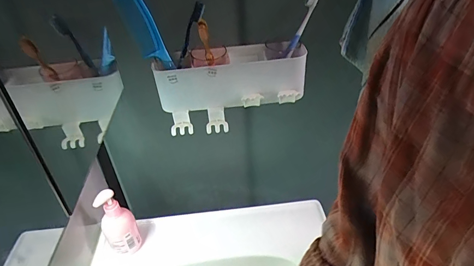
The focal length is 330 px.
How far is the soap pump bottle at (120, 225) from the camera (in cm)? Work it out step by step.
Opposite edges: (101, 190), (132, 253)
True size ≈ 13.8 cm
Apparent size = √((132 - 101)² + (253 - 190)²) = 70 px
Distance from the camera = focal length · true size / apparent size = 330 · 13.8 / 70 = 65.1 cm
